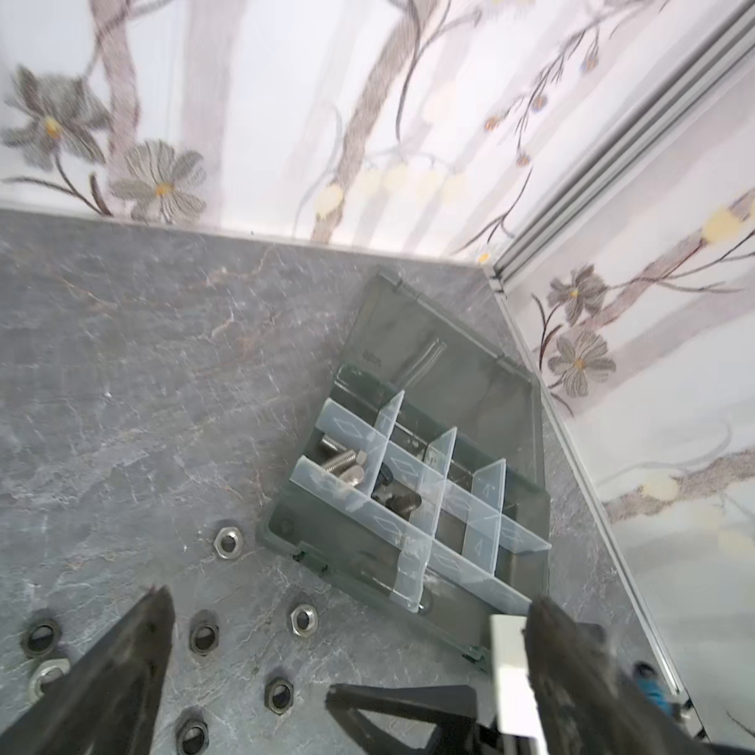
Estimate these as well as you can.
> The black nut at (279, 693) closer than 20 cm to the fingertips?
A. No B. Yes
A
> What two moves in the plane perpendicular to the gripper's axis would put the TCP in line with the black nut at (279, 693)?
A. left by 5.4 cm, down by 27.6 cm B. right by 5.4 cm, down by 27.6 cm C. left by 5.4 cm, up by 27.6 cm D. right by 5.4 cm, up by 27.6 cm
A
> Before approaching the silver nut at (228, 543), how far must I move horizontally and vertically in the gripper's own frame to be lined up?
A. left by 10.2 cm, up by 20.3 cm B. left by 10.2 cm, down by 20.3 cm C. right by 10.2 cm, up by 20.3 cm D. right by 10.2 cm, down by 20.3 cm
B
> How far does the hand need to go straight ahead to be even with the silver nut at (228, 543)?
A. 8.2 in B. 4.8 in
A
